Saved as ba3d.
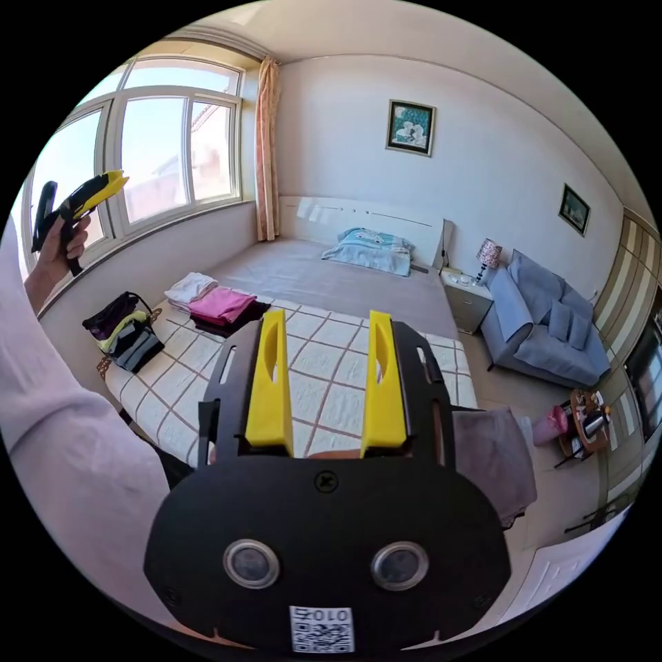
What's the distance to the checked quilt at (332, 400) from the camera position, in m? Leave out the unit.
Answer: 0.71
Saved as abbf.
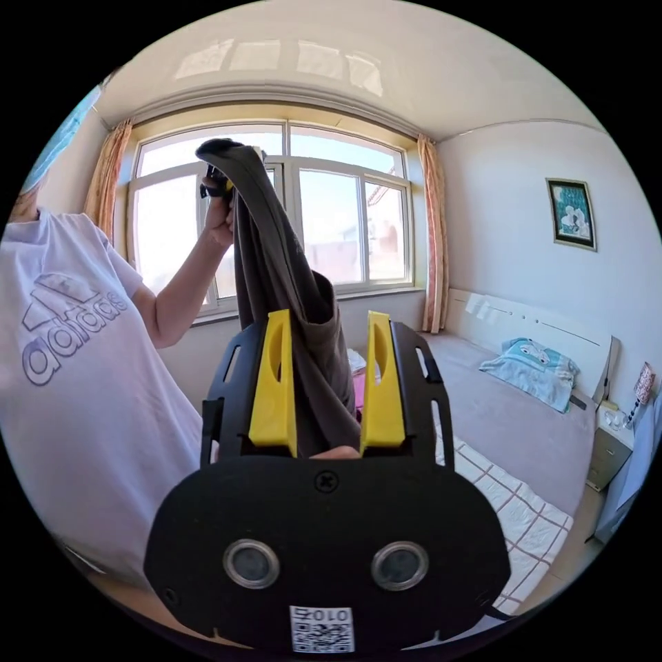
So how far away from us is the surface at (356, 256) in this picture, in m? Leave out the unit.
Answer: 2.05
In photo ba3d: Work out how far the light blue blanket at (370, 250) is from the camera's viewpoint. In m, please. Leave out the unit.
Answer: 1.83
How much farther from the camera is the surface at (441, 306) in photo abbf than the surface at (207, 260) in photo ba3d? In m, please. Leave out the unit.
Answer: 0.61
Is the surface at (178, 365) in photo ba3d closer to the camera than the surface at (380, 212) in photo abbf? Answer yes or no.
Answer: Yes
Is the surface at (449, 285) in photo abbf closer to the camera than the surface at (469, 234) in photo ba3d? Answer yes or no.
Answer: No
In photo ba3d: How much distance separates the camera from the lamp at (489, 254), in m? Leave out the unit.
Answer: 1.63
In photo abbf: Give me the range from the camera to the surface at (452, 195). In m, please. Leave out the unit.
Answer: 1.75
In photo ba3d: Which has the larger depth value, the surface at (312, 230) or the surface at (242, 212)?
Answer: surface at (312, 230)
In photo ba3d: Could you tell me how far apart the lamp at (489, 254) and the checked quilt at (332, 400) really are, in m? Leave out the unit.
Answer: 2.35
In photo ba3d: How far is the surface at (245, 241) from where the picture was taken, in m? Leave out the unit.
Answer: 2.02
